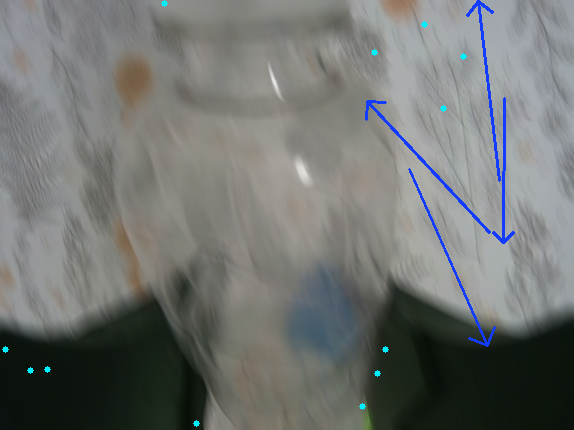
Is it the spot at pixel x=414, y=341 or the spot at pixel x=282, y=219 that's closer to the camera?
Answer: the spot at pixel x=414, y=341
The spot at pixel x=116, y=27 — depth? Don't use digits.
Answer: three hundred twenty-three millimetres
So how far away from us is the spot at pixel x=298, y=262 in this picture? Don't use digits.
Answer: three hundred twenty-one millimetres
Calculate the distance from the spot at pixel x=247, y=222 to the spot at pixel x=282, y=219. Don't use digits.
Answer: thirty-five millimetres
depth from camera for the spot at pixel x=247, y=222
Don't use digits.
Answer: three hundred thirty-two millimetres
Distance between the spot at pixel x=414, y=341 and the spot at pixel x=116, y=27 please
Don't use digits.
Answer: three hundred seventy-two millimetres
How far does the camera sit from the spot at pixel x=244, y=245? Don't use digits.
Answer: three hundred thirty-two millimetres
